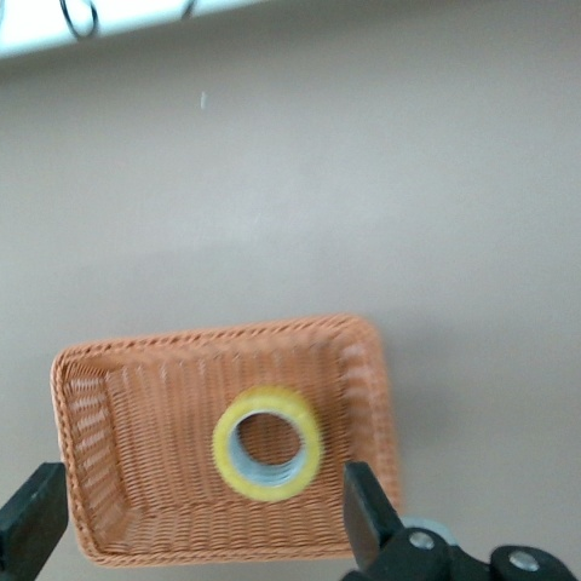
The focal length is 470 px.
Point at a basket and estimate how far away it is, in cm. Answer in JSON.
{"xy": [149, 485], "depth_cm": 54.7}
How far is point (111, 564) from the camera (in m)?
0.49
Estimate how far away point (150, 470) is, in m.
0.55
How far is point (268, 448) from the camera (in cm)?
52.8
